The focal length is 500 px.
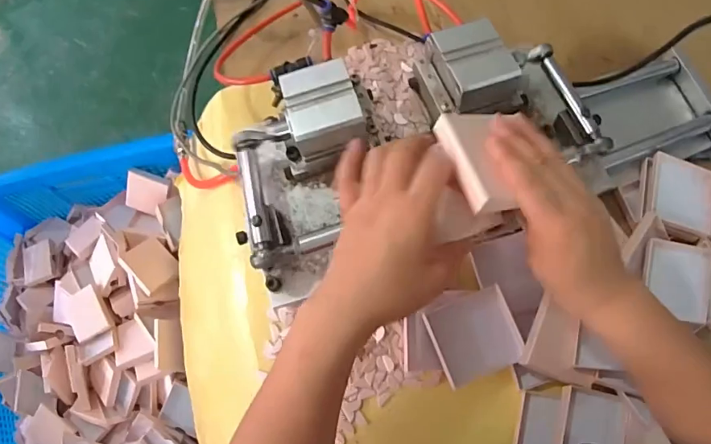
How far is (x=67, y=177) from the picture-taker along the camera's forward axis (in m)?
0.805

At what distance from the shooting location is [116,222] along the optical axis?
2.696ft

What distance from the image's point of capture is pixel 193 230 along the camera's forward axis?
2.290 ft

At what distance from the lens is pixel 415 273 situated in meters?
0.327

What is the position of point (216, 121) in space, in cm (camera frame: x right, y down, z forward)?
(-17.4, -12.2, 59.1)

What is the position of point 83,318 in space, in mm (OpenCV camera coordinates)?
(-461, 173, 738)

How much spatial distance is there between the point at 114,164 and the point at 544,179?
0.748 meters

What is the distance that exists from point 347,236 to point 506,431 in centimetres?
26.1

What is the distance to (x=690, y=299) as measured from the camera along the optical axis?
0.416m

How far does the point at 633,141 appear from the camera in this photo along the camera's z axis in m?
0.502

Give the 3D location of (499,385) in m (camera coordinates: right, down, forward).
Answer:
(0.137, 0.163, 0.451)

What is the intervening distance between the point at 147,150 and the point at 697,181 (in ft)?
2.706

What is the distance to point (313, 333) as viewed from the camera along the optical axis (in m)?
0.314

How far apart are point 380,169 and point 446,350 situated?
0.686 feet

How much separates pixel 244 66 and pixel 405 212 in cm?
37.3

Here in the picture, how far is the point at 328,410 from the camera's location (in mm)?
332

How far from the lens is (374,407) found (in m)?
0.466
